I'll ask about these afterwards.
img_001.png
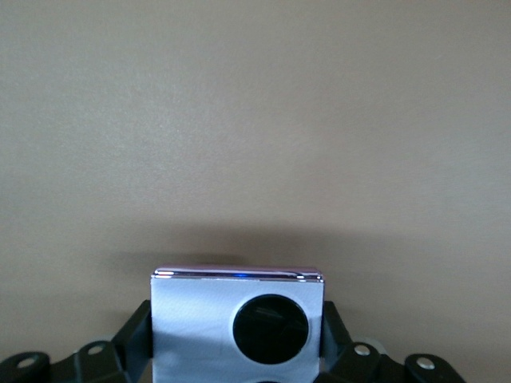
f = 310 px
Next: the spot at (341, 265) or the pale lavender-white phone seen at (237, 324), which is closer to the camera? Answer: pale lavender-white phone seen at (237, 324)
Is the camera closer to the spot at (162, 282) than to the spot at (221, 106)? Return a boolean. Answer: true
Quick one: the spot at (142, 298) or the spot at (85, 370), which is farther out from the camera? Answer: spot at (142, 298)
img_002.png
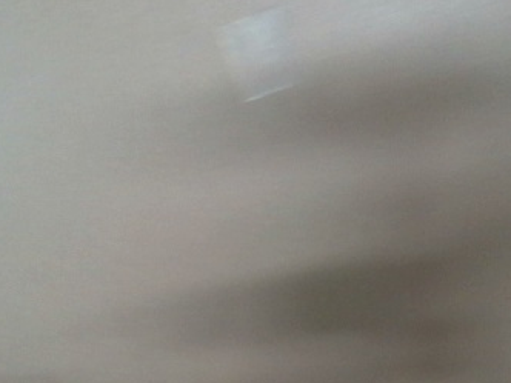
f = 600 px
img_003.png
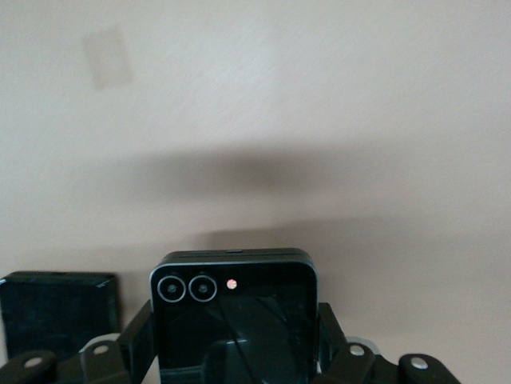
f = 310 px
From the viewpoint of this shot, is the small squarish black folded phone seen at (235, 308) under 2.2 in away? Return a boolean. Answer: false
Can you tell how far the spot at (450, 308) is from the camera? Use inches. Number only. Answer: 8.1
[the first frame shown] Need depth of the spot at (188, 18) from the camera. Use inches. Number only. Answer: 6.7
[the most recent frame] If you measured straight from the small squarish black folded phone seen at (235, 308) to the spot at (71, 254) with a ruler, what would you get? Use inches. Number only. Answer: 5.1
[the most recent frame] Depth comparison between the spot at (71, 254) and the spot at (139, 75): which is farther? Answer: spot at (71, 254)
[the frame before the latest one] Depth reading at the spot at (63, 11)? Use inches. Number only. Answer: 9.9
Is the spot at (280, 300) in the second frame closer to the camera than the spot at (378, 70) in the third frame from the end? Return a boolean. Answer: false
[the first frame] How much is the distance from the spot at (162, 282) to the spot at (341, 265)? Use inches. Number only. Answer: 4.1
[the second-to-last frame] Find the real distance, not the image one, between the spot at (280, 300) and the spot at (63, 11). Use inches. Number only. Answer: 5.9
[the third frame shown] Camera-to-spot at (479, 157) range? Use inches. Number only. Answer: 7.2
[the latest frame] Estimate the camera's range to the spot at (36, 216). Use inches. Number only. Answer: 7.5
